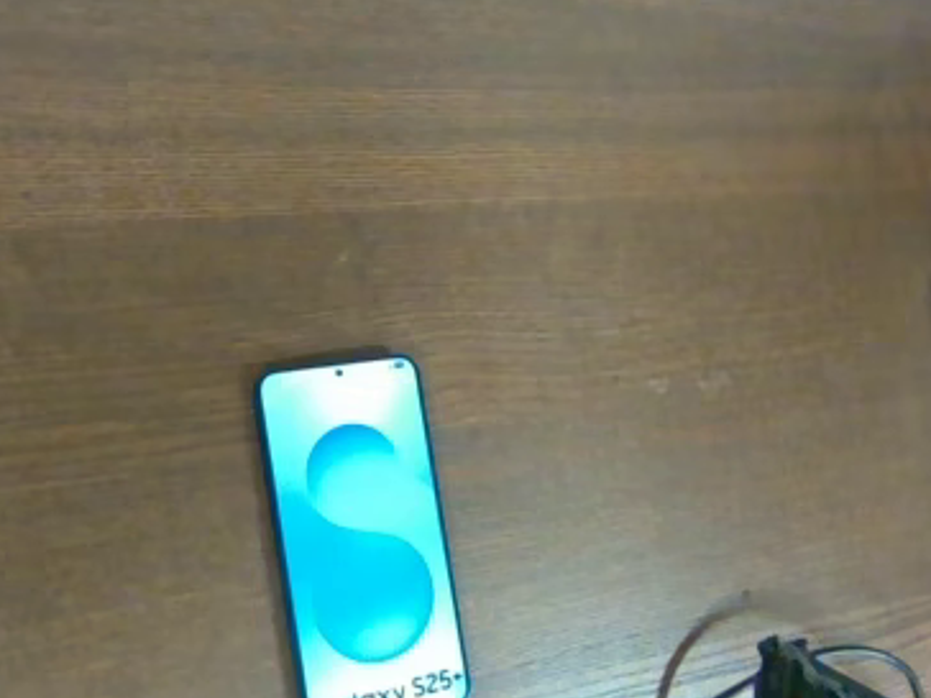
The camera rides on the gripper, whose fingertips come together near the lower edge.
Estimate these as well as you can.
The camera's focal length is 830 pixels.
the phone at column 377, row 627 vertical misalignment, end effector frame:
Down 0.174 m.
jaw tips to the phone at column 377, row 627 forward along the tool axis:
0.206 m.
